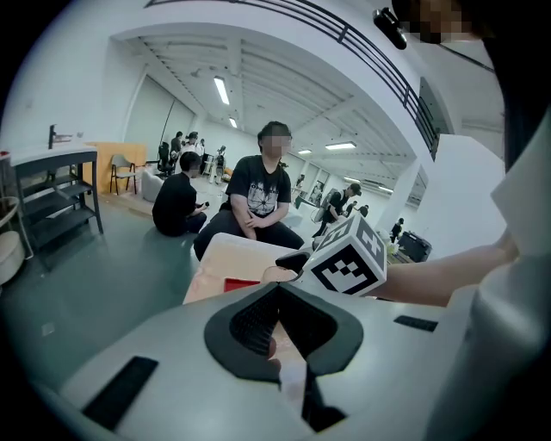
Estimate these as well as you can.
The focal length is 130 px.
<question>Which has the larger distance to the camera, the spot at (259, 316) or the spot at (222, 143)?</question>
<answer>the spot at (222, 143)</answer>
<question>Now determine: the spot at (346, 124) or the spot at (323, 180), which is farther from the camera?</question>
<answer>the spot at (323, 180)</answer>
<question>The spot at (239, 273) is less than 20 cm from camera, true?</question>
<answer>no</answer>
